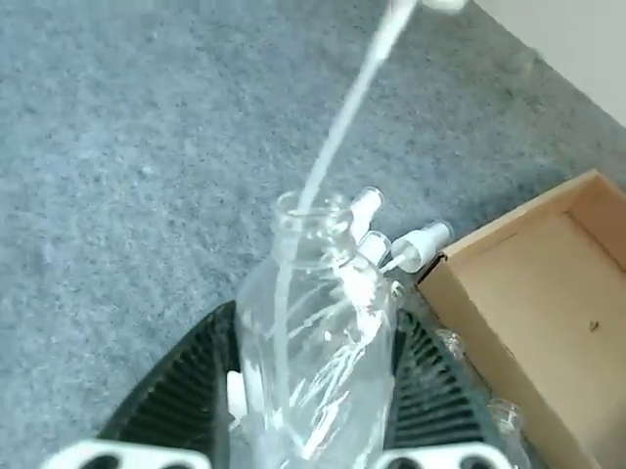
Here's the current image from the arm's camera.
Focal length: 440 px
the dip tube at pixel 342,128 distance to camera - 33.3 cm
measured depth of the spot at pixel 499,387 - 23.8 cm
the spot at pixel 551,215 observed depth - 31.8 cm
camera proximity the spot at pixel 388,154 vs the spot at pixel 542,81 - the spot at pixel 388,154
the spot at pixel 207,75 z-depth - 33.2 cm
